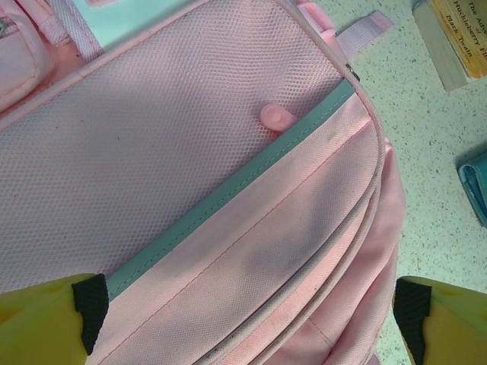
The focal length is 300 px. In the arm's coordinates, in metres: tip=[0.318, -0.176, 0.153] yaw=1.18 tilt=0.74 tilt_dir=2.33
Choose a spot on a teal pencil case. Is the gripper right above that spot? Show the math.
Teal pencil case: at (472, 172)
Spot straight below the gripper: (208, 272)
Error right in the image ~ 0.309 m
Error up in the image ~ 0.088 m
Image right, in the arm's axes = (cos(yaw), sin(yaw)) = (cos(1.18), sin(1.18)) = (0.381, 0.925)
Image up, in the arm's axes = (-sin(yaw), cos(yaw)) = (-0.925, 0.381)
Move = error right * image right + error up * image up = 0.309 * (0.381, 0.925) + 0.088 * (-0.925, 0.381) = (0.036, 0.319) m
Goal = tip + move = (0.318, -0.176) + (0.036, 0.319) = (0.354, 0.143) m
Distance to move = sqrt(0.036**2 + 0.319**2) = 0.321 m
Lined up (within 0.02 m)? 0.321 >= 0.02, so no
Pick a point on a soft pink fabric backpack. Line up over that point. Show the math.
Soft pink fabric backpack: at (240, 239)
Spot straight below the gripper: (208, 272)
Error right in the image ~ 0.016 m
Error up in the image ~ 0.016 m
Image right, in the arm's axes = (cos(yaw), sin(yaw)) = (cos(1.18), sin(1.18)) = (0.381, 0.925)
Image up, in the arm's axes = (-sin(yaw), cos(yaw)) = (-0.925, 0.381)
Move = error right * image right + error up * image up = 0.016 * (0.381, 0.925) + 0.016 * (-0.925, 0.381) = (-0.009, 0.021) m
Goal = tip + move = (0.318, -0.176) + (-0.009, 0.021) = (0.309, -0.155) m
Distance to move = sqrt((-0.009)**2 + 0.021**2) = 0.023 m
Lined up already (within 0.02 m)? 0.023 >= 0.02, so no
